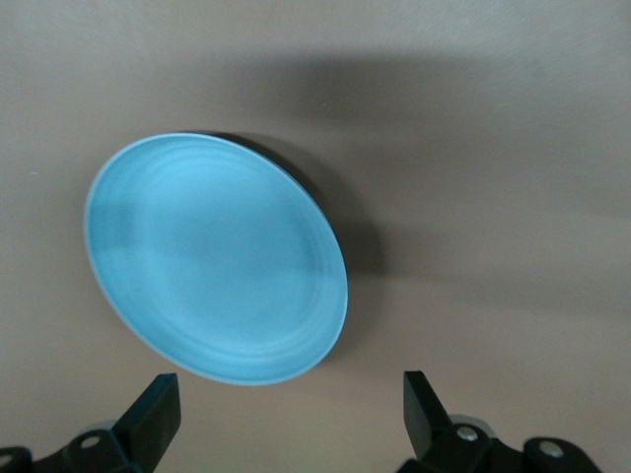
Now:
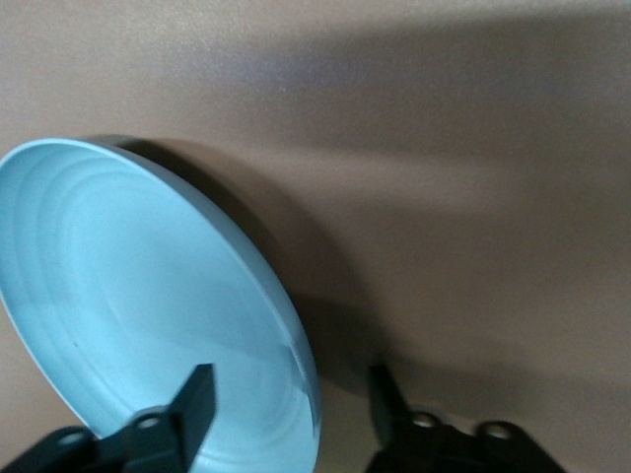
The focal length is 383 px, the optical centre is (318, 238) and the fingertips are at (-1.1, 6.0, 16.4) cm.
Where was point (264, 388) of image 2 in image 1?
[298, 294]
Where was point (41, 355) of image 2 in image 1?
[114, 292]
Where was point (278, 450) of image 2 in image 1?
[313, 331]
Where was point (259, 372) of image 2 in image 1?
[295, 283]
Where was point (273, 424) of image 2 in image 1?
[306, 315]
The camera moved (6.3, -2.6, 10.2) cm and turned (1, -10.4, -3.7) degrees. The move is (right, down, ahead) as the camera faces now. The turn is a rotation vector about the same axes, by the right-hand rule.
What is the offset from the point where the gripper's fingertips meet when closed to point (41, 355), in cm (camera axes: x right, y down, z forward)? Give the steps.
Match in image 1: (114, 292)
Lens distortion: small
Without the rotation = (114, 292) rotated by (-1, 10.4, 3.7) degrees = (193, 284)
Shift in x = 193 - 41 = 152 px
Pixels from centre = 193 - 318 = -125 px
Depth = (focal length * move right - pixels from centre * move ahead) / shift = (383 * 6.3 - (-125) * 10.2) / 152 = (2412.9 - (-1275)) / 152 = 3687.9 / 152 = 24.3 cm
Right of the camera ≈ -17.8 cm
Down from the camera ≈ 7.5 cm
From the fingertips = (right, down, depth) - fingertips = (-17.8, 7.5, 24.3) - (-1.1, 6.0, 16.4) = (-16.7, 1.5, 7.9) cm
Would closing now pinch that exact spot? no
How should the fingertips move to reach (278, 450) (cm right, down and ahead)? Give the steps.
Match in image 1: (313, 331)
Lens distortion: small
Without the rotation = (313, 331) rotated by (-1, 10.4, 3.7) degrees = (377, 341)
Shift in y = 341 - 450 = -109 px
Pixels from centre = 341 - 238 = 103 px
Depth = (focal length * move down - pixels from centre * move ahead) / shift = (383 * (-2.6) - 103 * 10.2) / (-109) = (-995.8 - 1050.6) / (-109) = -2046.4 / (-109) = 18.8 cm
Right of the camera ≈ -2.0 cm
Down from the camera ≈ 10.6 cm
From the fingertips = (right, down, depth) - fingertips = (-2.0, 10.6, 18.8) - (-1.1, 6.0, 16.4) = (-0.9, 4.6, 2.4) cm
Would closing now pinch that exact spot? no
